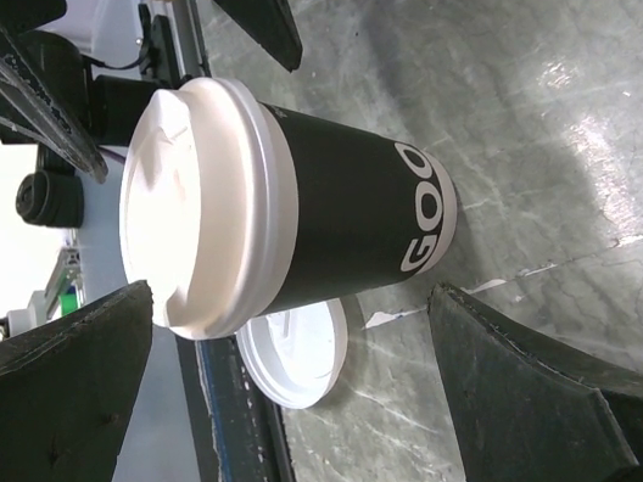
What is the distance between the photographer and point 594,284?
0.545ft

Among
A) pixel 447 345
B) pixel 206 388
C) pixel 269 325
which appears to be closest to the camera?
pixel 447 345

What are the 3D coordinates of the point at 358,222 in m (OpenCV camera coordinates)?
(0.012, -0.006, 0.161)

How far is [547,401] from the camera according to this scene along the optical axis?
7.8 cm

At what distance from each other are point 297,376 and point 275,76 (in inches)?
7.68

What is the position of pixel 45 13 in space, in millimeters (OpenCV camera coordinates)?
(-112, -92, 188)

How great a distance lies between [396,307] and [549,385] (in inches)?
6.42

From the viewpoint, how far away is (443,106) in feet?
0.697

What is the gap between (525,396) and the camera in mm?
86

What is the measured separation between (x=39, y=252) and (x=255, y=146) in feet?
7.540

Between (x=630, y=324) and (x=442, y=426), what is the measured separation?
0.096 metres

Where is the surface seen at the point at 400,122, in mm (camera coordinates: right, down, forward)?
(38, -58, 233)

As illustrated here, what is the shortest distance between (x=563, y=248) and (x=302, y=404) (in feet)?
0.549

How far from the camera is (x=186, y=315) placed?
0.140m

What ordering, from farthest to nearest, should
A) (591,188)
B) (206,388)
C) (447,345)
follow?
(206,388), (591,188), (447,345)

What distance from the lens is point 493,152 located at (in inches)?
7.65

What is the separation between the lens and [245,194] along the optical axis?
0.435 ft

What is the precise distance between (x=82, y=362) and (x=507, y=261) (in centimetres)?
15.5

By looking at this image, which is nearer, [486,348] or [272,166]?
[486,348]

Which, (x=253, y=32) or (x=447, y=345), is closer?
(x=447, y=345)

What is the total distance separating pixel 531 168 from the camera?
182mm

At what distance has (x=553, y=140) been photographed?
0.175m

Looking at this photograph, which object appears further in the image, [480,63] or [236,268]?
[480,63]
